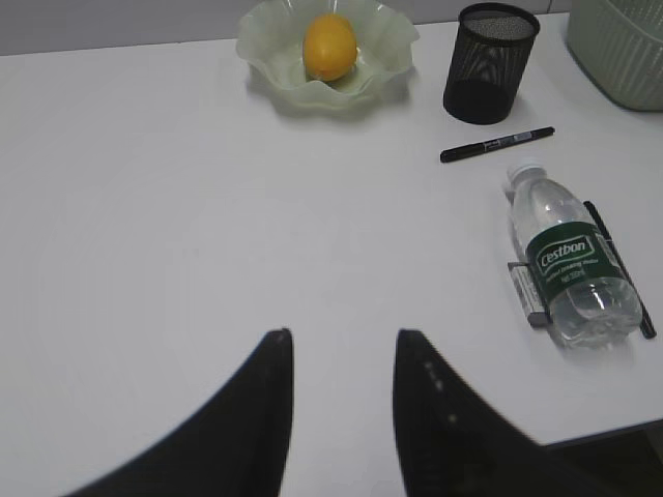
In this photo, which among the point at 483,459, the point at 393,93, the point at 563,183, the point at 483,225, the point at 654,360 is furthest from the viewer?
the point at 393,93

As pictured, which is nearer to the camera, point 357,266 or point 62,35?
point 357,266

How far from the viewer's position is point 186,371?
1.196 ft

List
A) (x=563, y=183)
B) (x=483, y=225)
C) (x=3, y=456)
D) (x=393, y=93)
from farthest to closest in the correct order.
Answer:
1. (x=393, y=93)
2. (x=563, y=183)
3. (x=483, y=225)
4. (x=3, y=456)

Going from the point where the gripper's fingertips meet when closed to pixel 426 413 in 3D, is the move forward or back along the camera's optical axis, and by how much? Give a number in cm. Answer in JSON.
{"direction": "back", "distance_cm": 3.4}

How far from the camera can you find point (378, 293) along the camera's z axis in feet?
1.357

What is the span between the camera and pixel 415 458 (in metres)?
0.095

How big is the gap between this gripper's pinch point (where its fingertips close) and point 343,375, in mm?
256

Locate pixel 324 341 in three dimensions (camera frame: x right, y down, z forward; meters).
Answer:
(-0.005, 0.083, 0.384)

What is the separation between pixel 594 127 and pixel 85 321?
0.541 metres

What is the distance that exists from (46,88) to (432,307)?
1.626 ft

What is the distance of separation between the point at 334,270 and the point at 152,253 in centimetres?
15.5

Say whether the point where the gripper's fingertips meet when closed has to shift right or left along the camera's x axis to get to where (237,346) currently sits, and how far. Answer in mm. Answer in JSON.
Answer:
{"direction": "left", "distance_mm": 72}

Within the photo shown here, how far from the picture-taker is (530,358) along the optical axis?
0.380 metres

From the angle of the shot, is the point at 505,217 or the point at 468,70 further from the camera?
the point at 468,70

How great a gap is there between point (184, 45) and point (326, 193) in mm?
321

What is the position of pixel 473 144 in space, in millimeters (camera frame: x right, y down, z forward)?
(148, -90, 532)

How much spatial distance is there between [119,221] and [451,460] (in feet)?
1.444

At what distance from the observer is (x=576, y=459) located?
1.149ft

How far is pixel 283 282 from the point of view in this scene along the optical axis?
41.8 cm

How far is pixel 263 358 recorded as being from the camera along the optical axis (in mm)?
101

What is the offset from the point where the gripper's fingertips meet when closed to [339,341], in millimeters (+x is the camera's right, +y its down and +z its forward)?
(3, 48, 264)

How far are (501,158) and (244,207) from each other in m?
0.268

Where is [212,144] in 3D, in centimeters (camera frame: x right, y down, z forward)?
(-12.4, -9.0, 53.2)

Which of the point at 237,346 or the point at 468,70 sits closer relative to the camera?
the point at 237,346

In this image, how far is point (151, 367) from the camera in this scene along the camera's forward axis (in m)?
0.366

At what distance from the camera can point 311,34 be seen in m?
0.598
